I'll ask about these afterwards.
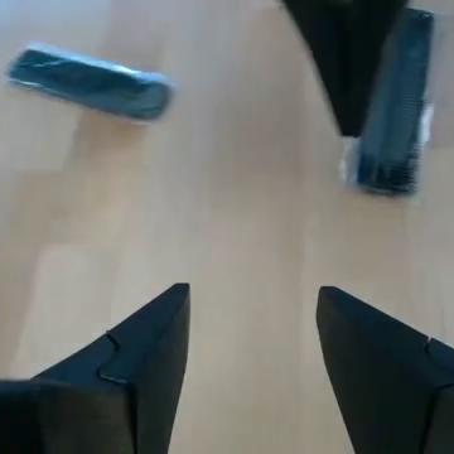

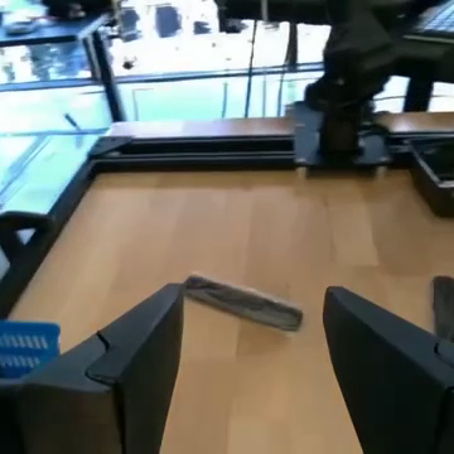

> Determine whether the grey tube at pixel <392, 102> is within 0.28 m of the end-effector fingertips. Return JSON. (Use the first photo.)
{"estimate": true}
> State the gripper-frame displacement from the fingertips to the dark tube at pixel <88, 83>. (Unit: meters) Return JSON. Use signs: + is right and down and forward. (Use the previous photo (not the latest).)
{"right_m": -0.093, "down_m": -0.055, "forward_m": 0.185}
